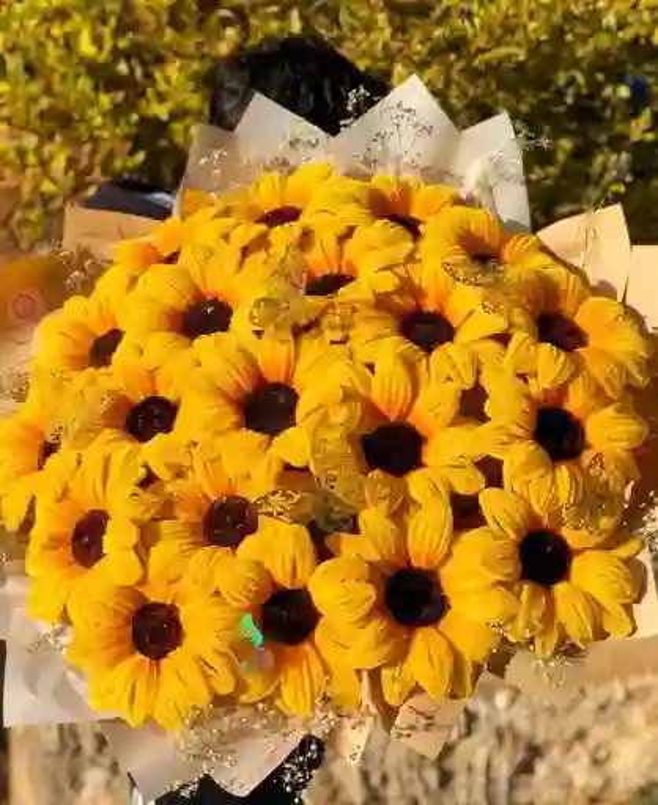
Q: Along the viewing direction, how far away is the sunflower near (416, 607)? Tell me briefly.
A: 1.18 meters from the camera.
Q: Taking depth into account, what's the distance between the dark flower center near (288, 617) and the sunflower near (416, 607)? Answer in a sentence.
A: It comes to 0.08 meters.
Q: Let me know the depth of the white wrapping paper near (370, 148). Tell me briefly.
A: About 1.43 meters.
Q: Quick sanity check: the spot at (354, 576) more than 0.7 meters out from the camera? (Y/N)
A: Y
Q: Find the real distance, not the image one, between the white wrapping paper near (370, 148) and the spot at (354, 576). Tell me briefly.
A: approx 0.42 meters
